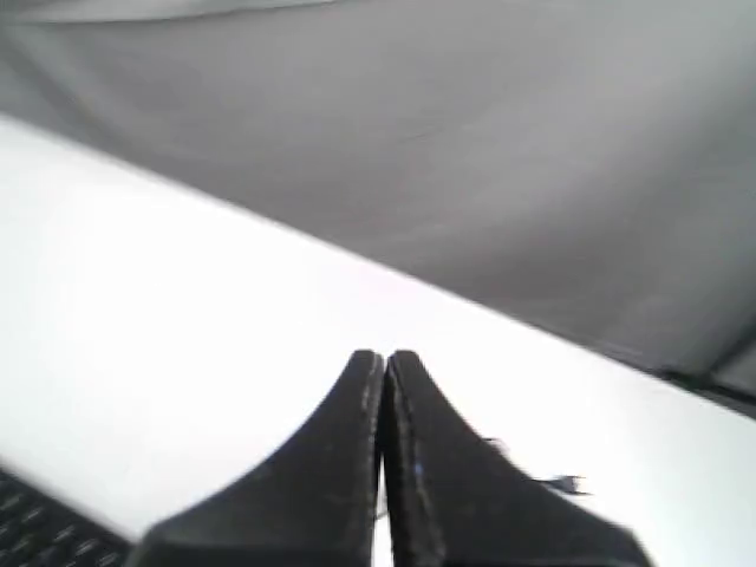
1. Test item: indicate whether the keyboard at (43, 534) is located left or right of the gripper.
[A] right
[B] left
[B]
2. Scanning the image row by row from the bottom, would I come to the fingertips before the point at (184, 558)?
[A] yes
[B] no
[B]
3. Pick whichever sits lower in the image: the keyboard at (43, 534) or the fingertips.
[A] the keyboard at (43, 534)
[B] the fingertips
[A]
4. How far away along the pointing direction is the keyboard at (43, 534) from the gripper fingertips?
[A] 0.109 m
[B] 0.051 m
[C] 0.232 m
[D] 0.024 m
[C]
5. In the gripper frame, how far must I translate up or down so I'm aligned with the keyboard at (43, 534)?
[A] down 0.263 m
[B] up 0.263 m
[A]
